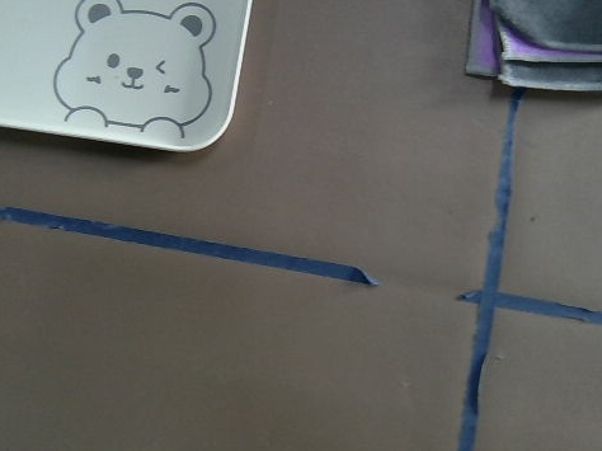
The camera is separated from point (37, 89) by 40.6 centimeters.
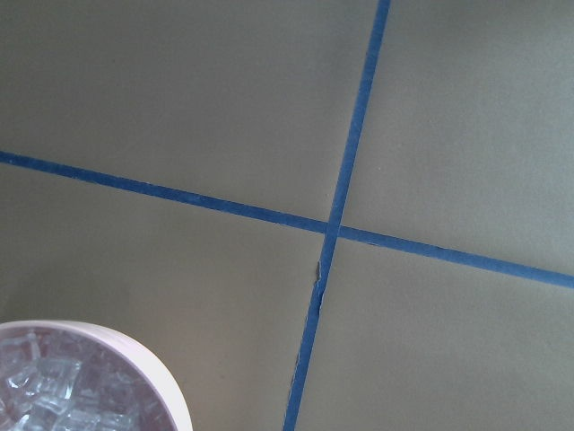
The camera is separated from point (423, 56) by 35.1 centimeters.
